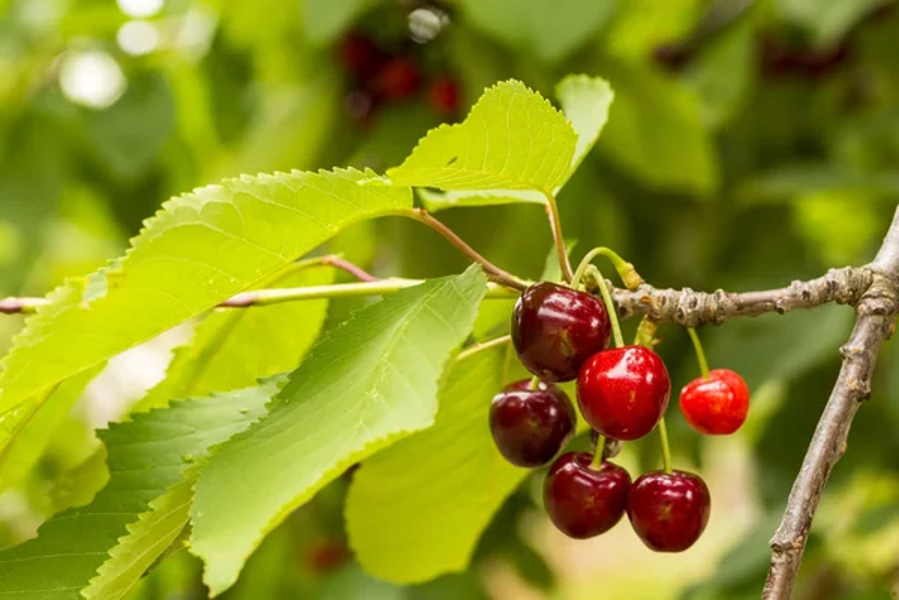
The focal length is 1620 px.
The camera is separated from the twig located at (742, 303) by 39.0 centimetres.
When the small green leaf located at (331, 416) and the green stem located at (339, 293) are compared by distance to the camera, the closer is the small green leaf.
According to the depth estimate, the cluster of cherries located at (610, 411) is 36.2 centimetres from the camera.
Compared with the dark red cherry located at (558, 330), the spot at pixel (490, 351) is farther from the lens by 7.3 centimetres.
